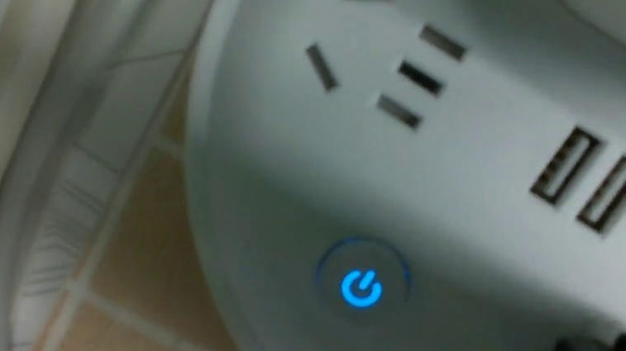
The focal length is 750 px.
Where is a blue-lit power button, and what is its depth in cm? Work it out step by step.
Position in the image: (362, 270)
Endpoints: (316, 277), (408, 277)
Apparent size = 408 - 316 = 92 px
Actual size ~ 1.6 cm
Distance = focal length * actual size / apparent size = 750 * 1.6 / 92 = 13.0 cm
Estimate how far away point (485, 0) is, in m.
0.114
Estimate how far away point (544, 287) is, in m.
0.123
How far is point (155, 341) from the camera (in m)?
0.166
